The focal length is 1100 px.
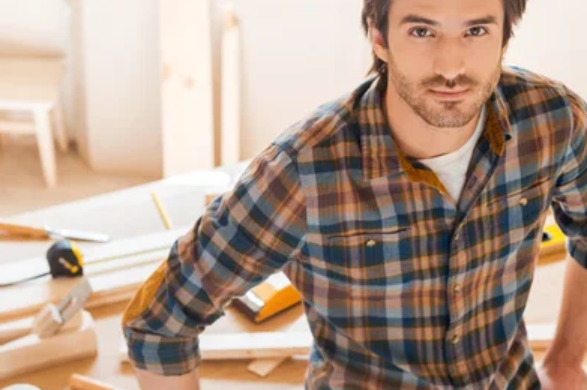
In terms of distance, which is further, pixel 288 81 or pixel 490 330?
pixel 288 81

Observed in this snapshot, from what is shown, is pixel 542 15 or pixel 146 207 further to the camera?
pixel 542 15

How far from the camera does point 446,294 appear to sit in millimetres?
1544

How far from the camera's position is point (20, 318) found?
2069 millimetres

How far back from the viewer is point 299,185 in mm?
1477

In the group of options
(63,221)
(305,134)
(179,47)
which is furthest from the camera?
(179,47)

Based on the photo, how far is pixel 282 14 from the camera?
3.74 meters

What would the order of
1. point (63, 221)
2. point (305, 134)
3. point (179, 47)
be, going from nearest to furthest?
point (305, 134), point (63, 221), point (179, 47)

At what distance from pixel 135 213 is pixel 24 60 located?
162 centimetres

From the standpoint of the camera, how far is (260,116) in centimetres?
395

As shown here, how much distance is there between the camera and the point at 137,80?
152 inches

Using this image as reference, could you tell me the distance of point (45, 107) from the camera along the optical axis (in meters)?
3.64

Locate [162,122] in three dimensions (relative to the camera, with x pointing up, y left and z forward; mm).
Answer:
(250, 449, 3774)

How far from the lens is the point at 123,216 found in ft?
7.87

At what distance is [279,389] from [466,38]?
0.80 metres

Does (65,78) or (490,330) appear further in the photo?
(65,78)

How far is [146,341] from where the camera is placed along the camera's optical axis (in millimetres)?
1524

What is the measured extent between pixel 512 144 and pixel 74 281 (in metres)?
0.98

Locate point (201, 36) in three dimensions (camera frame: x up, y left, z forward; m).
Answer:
(0.52, 0.30, 3.58)

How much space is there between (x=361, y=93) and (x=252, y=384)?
0.64 meters

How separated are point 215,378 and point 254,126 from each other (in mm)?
2101

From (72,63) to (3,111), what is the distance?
307 millimetres

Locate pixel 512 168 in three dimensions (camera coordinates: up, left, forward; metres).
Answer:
(0.04, -0.31, 1.56)
